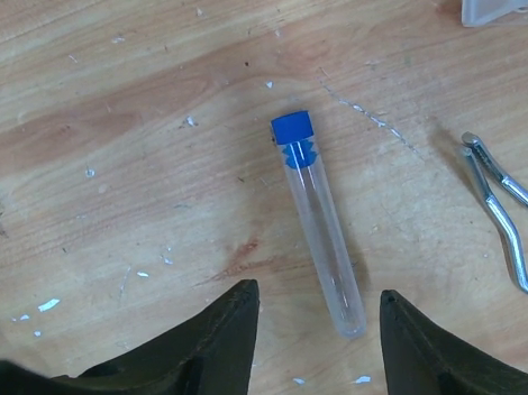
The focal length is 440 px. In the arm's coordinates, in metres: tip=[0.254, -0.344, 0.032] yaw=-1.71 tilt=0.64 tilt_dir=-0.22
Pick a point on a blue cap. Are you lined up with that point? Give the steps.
Blue cap: pixel (291, 128)
Going straight down, the gripper lands at: (314, 280)
Gap right in the picture ≈ -0.009 m
Gap up in the picture ≈ 0.055 m
Picture right, in the arm's axes = (cos(yaw), sin(yaw)) = (cos(-1.71), sin(-1.71)) = (-0.139, -0.990)
Picture up, in the arm's axes = (-sin(yaw), cos(yaw)) = (0.990, -0.139)
Move = gap right × picture right + gap up × picture up = -0.009 × (-0.139, -0.990) + 0.055 × (0.990, -0.139) = (0.056, 0.001) m
Goal = tip + move = (0.254, -0.344) + (0.056, 0.001) = (0.310, -0.343) m
Length of the move = √(0.056² + 0.001²) = 0.056 m
Lined up (within 0.02 m)? 0.056 ≥ 0.02, so no
